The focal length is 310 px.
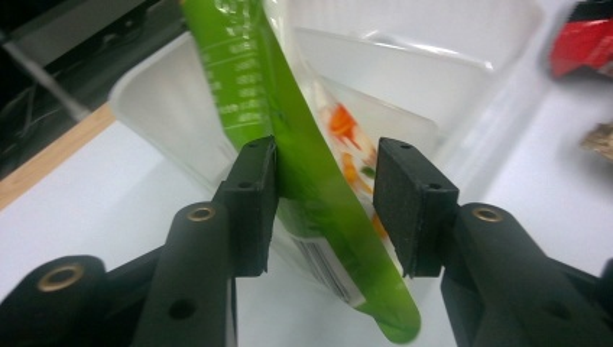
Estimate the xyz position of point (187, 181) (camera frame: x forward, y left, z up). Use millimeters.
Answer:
(238, 91, -6)

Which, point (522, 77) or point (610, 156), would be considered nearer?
point (610, 156)

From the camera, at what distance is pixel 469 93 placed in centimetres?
24.0

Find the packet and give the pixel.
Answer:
[268,93]

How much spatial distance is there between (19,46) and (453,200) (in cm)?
163.8

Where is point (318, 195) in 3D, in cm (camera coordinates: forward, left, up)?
(10.0, -0.4, -0.7)

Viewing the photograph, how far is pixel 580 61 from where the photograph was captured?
8.19 inches

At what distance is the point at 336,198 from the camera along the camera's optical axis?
0.100 metres

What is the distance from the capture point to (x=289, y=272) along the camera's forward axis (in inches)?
7.29

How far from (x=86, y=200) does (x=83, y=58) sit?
1907 millimetres

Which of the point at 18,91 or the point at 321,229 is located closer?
the point at 321,229

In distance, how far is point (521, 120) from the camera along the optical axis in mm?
218

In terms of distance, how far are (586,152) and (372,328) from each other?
17.5 cm

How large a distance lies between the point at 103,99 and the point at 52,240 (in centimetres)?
154.2

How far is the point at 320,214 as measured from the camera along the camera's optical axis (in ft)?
0.334

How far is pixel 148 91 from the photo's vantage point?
17.0cm

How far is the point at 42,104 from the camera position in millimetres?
1509

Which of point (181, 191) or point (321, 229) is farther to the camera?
point (181, 191)
